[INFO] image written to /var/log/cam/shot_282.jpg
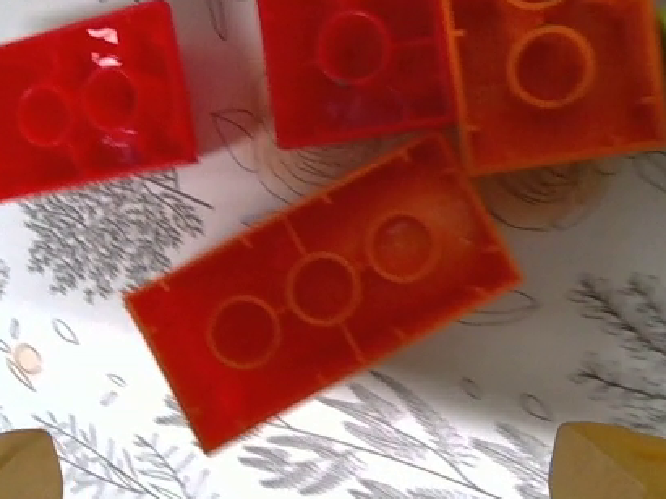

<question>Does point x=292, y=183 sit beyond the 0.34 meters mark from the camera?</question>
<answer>no</answer>
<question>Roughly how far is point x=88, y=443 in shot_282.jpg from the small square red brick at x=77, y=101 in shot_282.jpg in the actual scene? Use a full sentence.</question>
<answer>The direct distance between point x=88, y=443 in shot_282.jpg and the small square red brick at x=77, y=101 in shot_282.jpg works out to 0.088 meters.</answer>
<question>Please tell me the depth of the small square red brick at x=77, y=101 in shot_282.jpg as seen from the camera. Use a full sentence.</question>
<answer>Measured from the camera, the small square red brick at x=77, y=101 in shot_282.jpg is 0.123 meters away.</answer>
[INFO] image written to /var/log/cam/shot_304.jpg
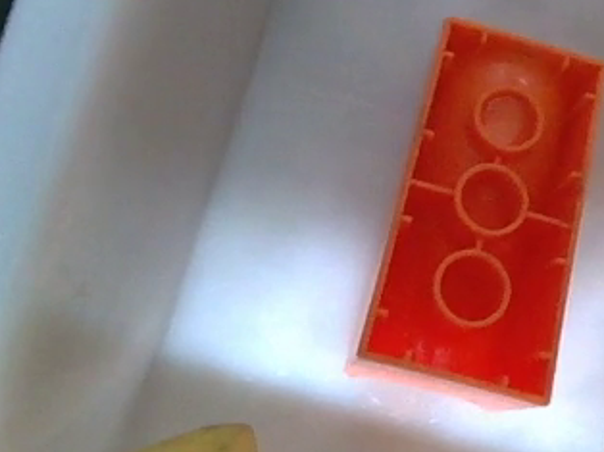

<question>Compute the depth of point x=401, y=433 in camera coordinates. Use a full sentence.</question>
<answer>Judging by eye, point x=401, y=433 is 0.157 meters from the camera.</answer>
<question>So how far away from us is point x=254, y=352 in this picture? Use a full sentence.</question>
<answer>Measured from the camera, point x=254, y=352 is 0.159 meters away.</answer>
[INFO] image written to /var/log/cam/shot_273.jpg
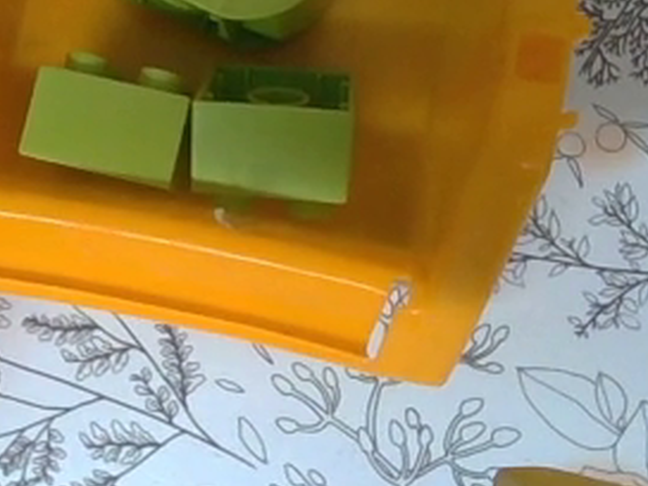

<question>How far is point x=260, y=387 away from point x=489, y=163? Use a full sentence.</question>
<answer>Point x=260, y=387 and point x=489, y=163 sit about 0.095 meters from each other.</answer>
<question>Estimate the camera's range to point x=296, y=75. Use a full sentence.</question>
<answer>The image puts point x=296, y=75 at a depth of 0.196 meters.</answer>
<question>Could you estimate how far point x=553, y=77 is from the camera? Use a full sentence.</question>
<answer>The distance between the lens and point x=553, y=77 is 0.140 meters.</answer>
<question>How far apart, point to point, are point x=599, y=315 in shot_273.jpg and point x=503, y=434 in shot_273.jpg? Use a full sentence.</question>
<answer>A string stretched from point x=599, y=315 in shot_273.jpg to point x=503, y=434 in shot_273.jpg would measure 0.034 meters.</answer>
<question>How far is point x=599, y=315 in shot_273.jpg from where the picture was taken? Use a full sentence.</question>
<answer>Seen from the camera, point x=599, y=315 in shot_273.jpg lies at a depth of 0.218 meters.</answer>
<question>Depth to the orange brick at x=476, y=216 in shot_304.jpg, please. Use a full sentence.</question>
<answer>The camera sees the orange brick at x=476, y=216 in shot_304.jpg at a depth of 0.127 meters.</answer>
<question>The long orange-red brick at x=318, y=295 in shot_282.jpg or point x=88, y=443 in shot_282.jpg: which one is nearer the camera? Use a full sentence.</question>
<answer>Between point x=88, y=443 in shot_282.jpg and the long orange-red brick at x=318, y=295 in shot_282.jpg, the nearer to the camera turns out to be the long orange-red brick at x=318, y=295 in shot_282.jpg.</answer>
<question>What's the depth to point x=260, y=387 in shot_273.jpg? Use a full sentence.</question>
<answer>Point x=260, y=387 in shot_273.jpg appears at a camera distance of 0.217 meters.</answer>
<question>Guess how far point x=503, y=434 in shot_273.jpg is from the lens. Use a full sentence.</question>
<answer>Relative to the camera, point x=503, y=434 in shot_273.jpg sits at a depth of 0.218 meters.</answer>
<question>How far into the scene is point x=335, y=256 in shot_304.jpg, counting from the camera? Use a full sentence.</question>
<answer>Measured from the camera, point x=335, y=256 in shot_304.jpg is 0.157 meters away.</answer>
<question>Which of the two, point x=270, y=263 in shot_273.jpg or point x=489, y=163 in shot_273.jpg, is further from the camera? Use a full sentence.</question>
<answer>Between point x=270, y=263 in shot_273.jpg and point x=489, y=163 in shot_273.jpg, the one lying at greater depth is point x=270, y=263 in shot_273.jpg.</answer>
